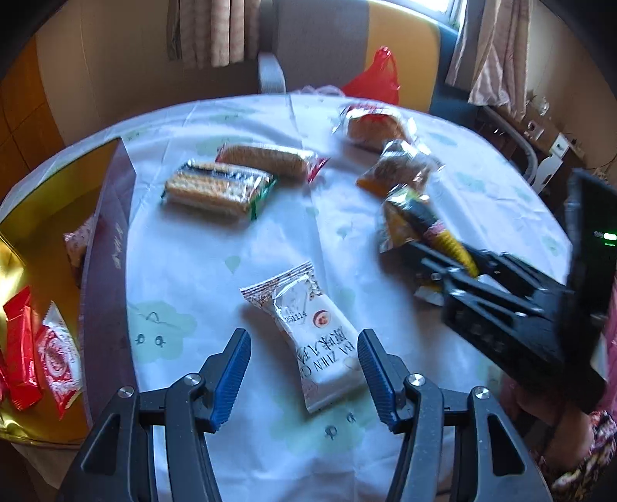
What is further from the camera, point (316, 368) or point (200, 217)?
point (200, 217)

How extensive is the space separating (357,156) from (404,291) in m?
0.17

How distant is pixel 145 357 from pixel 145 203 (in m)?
0.15

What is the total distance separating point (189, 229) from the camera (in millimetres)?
178

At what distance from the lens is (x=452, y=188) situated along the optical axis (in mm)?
244

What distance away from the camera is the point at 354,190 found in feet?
0.71

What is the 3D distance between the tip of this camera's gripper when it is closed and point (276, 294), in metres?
0.03

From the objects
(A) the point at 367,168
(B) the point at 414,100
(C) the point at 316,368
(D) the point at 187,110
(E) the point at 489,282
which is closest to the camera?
(C) the point at 316,368

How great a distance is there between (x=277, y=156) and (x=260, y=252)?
0.10m

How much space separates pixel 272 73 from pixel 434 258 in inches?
25.04

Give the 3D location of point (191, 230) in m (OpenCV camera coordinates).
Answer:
(-0.093, -0.033, 0.178)

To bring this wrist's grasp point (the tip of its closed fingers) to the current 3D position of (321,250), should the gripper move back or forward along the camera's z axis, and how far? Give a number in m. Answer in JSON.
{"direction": "forward", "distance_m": 0.047}

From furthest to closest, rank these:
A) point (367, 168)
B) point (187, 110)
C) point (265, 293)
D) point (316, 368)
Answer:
point (187, 110), point (367, 168), point (265, 293), point (316, 368)

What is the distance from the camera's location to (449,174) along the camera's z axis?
259 millimetres

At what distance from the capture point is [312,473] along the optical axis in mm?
98

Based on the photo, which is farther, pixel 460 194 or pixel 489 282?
pixel 460 194

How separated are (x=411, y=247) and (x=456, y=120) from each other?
130.0cm

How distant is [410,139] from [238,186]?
206 mm

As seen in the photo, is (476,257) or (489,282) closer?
(476,257)

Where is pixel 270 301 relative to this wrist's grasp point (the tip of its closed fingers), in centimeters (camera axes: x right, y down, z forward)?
(-1.9, -1.6, 0.5)

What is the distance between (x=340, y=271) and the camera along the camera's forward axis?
16.9 cm

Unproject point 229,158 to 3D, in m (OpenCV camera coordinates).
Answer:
(-0.073, -0.109, 0.206)

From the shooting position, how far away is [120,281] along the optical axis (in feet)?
0.44

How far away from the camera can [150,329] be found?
0.13 metres

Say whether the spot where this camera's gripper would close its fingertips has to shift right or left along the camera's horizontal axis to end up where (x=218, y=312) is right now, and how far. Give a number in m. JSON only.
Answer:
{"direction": "left", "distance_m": 0.055}

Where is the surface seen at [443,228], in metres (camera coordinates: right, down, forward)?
(0.105, -0.031, 0.154)

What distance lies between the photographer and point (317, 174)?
224 mm
